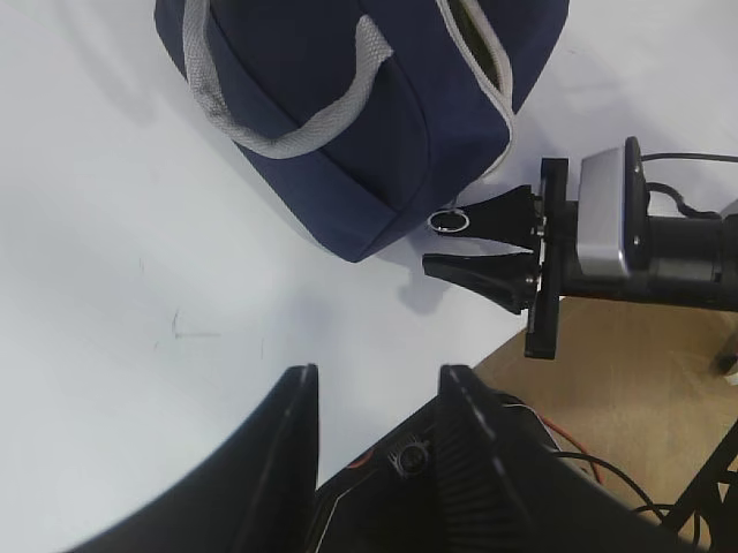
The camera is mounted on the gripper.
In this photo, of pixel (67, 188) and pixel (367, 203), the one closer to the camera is pixel (367, 203).
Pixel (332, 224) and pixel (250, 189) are 10 centimetres apart.
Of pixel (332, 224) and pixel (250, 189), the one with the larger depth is pixel (250, 189).
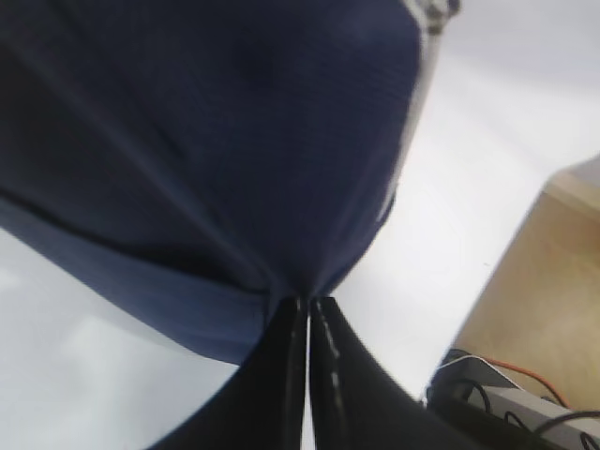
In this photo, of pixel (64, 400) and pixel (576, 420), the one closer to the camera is pixel (64, 400).
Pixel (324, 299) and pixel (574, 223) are 131 centimetres apart.
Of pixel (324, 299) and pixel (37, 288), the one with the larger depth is pixel (37, 288).
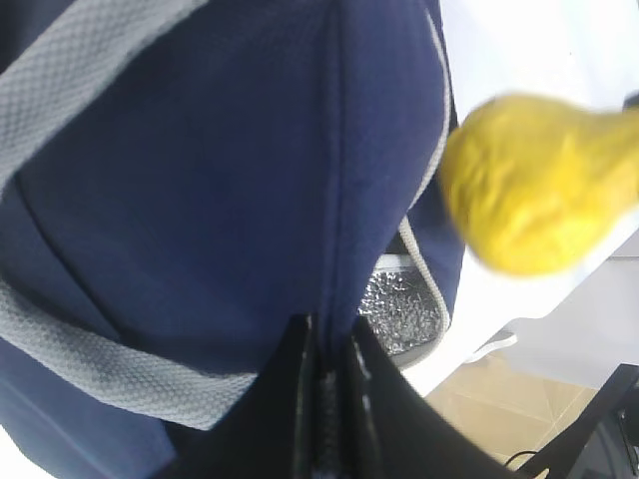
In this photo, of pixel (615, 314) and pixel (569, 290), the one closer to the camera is pixel (569, 290).
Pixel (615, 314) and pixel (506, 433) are 82 centimetres apart.
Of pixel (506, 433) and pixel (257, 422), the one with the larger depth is pixel (506, 433).
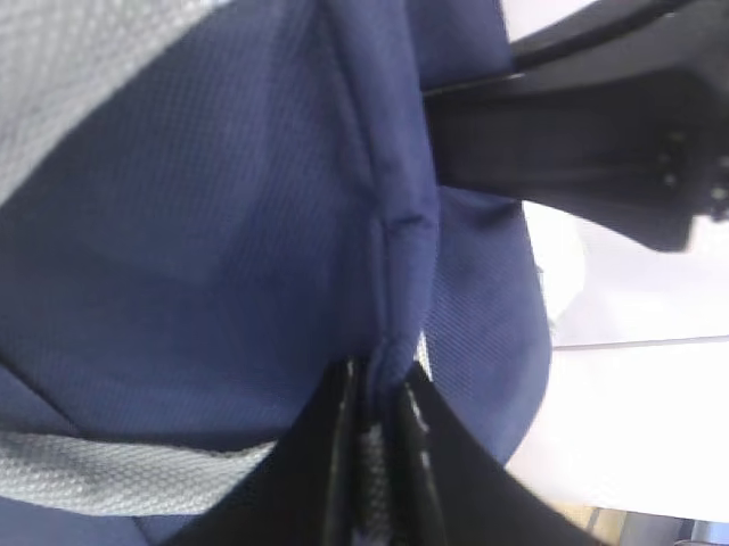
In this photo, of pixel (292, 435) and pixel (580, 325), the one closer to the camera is pixel (292, 435).
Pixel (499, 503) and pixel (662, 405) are 78 centimetres apart.
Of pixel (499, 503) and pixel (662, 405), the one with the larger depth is pixel (662, 405).
